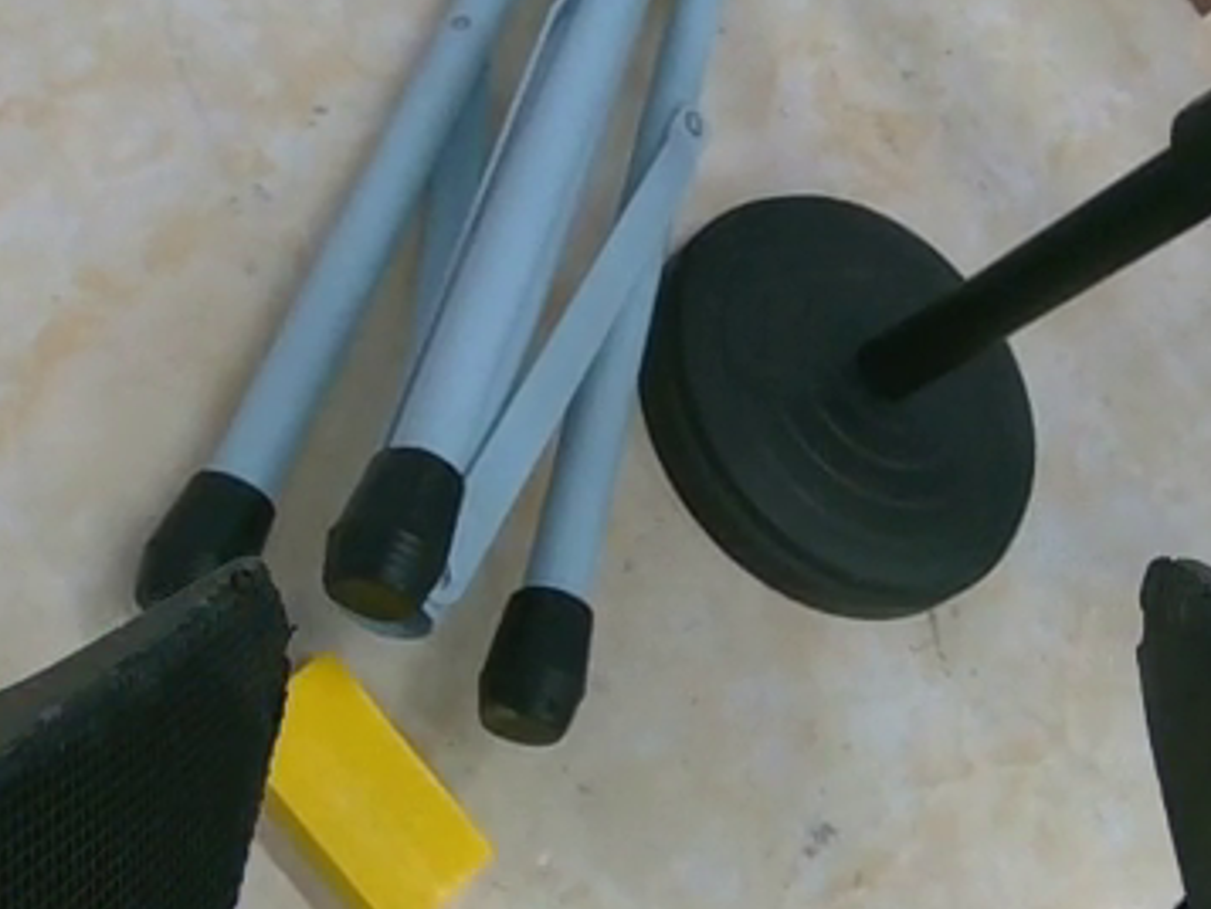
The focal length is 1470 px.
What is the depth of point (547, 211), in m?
0.284
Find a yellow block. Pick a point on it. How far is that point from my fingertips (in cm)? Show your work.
Where the fingertips would meet: pixel (712, 598), depth ≈ 14.9 cm
Yellow block: pixel (395, 846), depth ≈ 26.5 cm
Ahead = object depth - fingertip depth = 26.5 - 14.9 = 11.6 cm
Right of the fingertips ≈ -5.7 cm
Down from the fingertips ≈ 6.0 cm
Distance = sqrt(ahead^2 + right^2 + down^2) = sqrt(11.6^2 + (-5.7)^2 + 6.0^2) = 14.2 cm
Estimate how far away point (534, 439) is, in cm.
28.0
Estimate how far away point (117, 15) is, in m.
0.319
